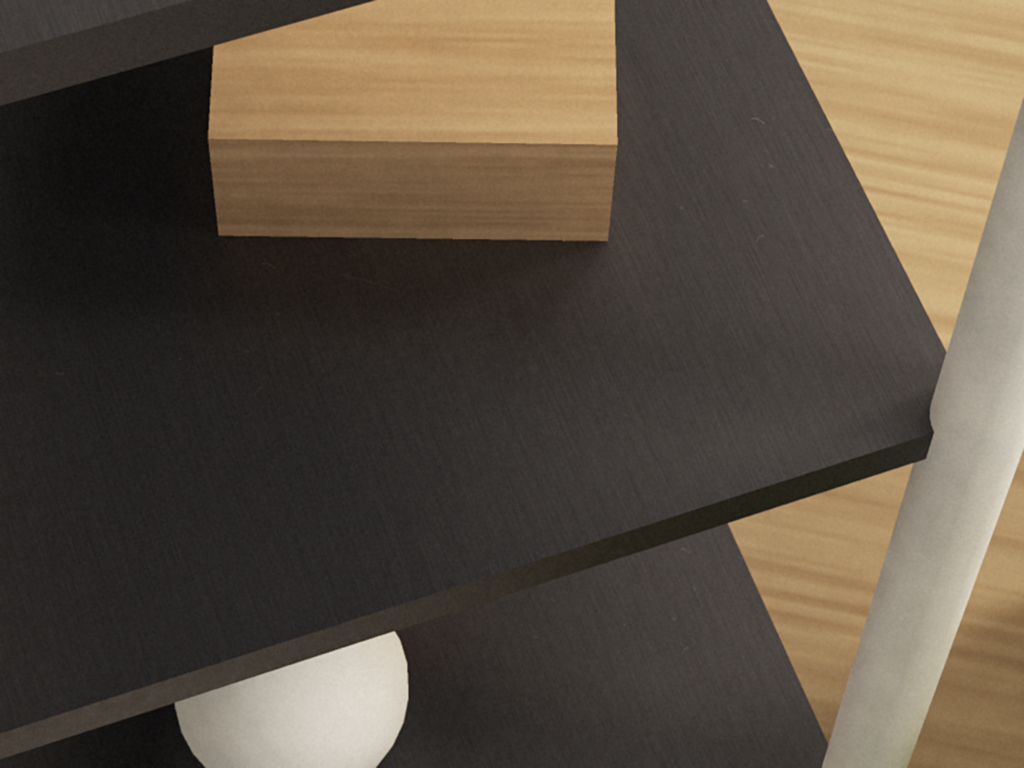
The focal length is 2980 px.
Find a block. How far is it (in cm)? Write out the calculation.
Location: (420, 123)
Endpoints: (209, 120), (616, 120)
Size in pixels = 616 - 209 = 407 px
Physical size ≈ 7.8 cm
Distance from the camera = focal length * physical size / size in pixels = 2980 * 7.8 / 407 = 57.1 cm
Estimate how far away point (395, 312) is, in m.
0.589
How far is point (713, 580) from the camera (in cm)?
78.1
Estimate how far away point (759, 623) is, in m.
0.775
